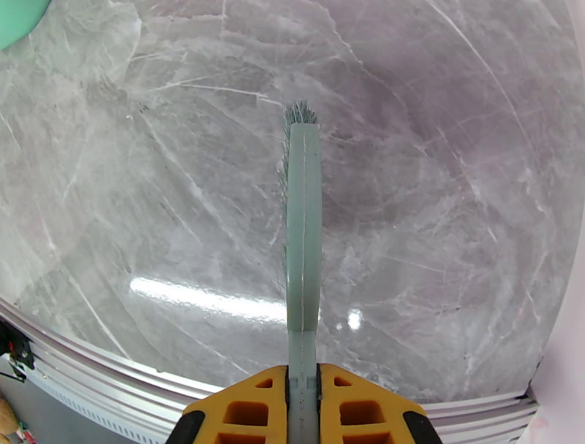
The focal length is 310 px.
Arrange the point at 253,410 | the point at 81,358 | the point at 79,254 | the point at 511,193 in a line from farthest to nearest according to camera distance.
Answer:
the point at 81,358 → the point at 79,254 → the point at 511,193 → the point at 253,410

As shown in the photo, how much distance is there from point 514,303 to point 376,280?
0.556ft

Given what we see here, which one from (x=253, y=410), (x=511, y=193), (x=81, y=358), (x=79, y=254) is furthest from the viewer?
(x=81, y=358)

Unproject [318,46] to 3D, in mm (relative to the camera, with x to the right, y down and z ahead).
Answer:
(16, -153, 236)

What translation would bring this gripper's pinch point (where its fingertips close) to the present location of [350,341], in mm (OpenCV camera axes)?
(45, 63, 184)

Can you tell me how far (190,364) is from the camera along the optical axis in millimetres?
286

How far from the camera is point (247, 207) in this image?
0.259m

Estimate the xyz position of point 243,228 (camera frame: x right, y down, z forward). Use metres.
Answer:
(-0.048, 0.005, 0.262)

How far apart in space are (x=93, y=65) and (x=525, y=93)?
466 mm

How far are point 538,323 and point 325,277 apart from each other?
0.902 feet

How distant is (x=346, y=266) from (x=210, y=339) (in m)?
0.150

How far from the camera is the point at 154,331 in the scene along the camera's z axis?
0.282 m

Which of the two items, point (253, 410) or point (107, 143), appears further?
point (107, 143)

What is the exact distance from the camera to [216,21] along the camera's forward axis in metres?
0.234

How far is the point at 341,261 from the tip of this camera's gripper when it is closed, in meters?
0.177

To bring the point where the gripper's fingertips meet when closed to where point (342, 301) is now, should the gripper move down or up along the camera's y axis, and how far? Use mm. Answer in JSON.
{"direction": "down", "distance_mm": 21}

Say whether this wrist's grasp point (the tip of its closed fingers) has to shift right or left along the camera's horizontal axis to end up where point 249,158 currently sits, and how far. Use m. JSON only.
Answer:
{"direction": "left", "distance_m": 0.045}

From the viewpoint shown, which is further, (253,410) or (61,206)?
(61,206)

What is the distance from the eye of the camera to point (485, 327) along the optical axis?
26.8 cm

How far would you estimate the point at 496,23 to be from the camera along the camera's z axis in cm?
22.0

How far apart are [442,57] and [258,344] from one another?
12.75 inches

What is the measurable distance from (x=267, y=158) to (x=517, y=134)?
0.811ft

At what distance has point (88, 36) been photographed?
236mm

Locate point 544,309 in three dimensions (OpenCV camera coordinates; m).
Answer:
(0.291, 0.104, 0.264)

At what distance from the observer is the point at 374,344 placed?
0.274 metres

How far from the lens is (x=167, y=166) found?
0.256m
